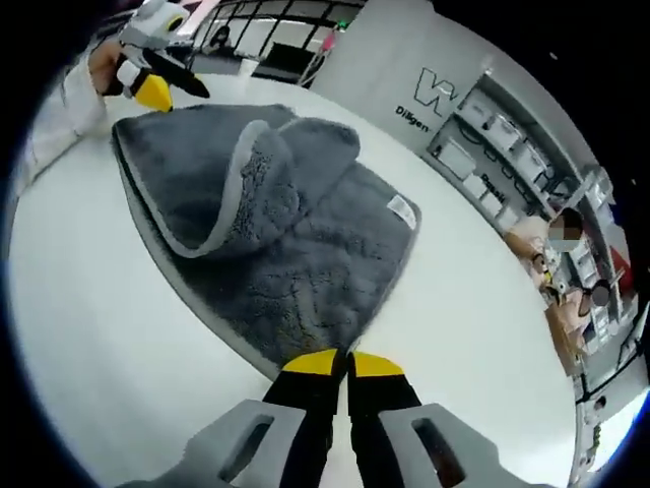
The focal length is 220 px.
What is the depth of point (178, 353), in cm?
7.6
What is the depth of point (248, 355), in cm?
9.5
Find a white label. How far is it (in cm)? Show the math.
Pixel: (403, 212)
Edge pixels: (391, 199), (416, 222)
Span in pixels = sqrt((416 - 391)**2 + (222 - 199)**2) = 34 px
Actual span ~ 4.8 cm
Depth = focal length * actual span / span in pixels = 220 * 4.8 / 34 = 31.1 cm
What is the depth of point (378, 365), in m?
0.086
